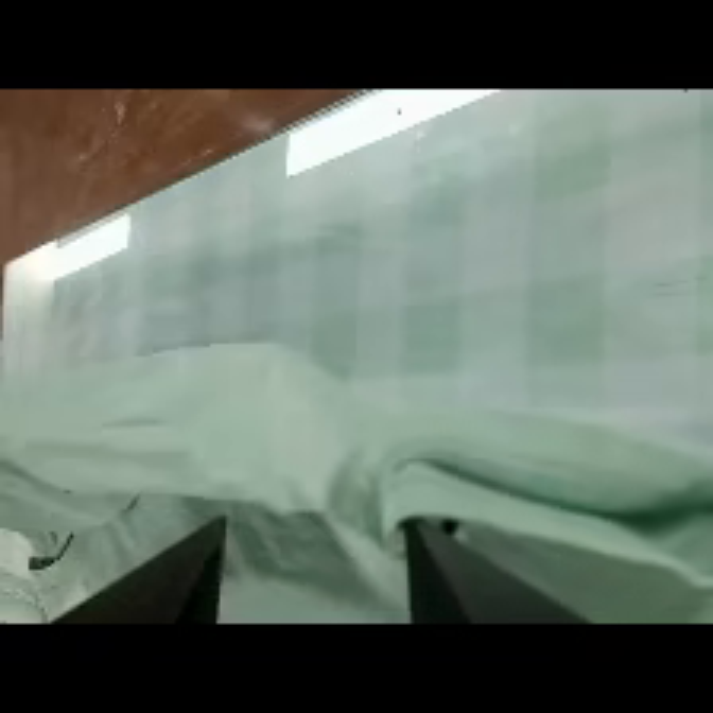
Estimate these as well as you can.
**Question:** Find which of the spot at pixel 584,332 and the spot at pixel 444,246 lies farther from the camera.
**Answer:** spot at pixel 444,246

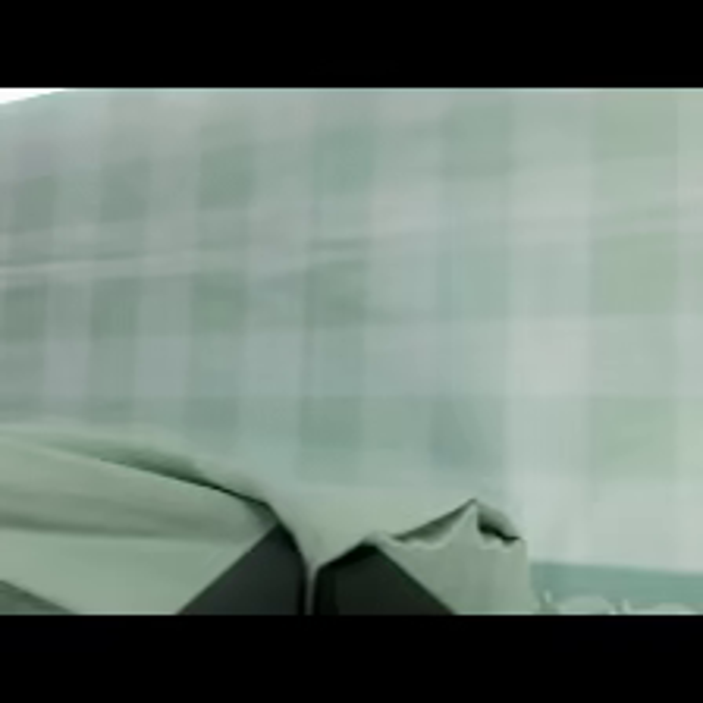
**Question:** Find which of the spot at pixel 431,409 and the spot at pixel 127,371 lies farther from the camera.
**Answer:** spot at pixel 127,371

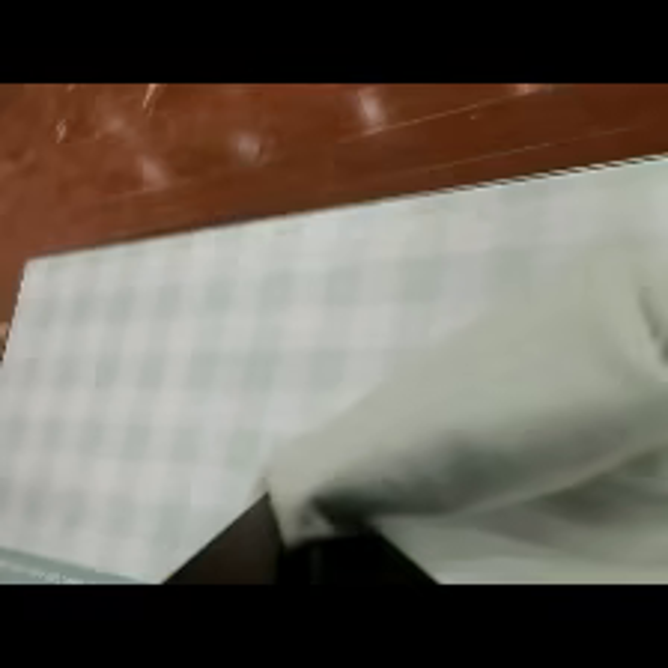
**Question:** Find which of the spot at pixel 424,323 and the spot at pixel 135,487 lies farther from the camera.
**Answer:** spot at pixel 135,487

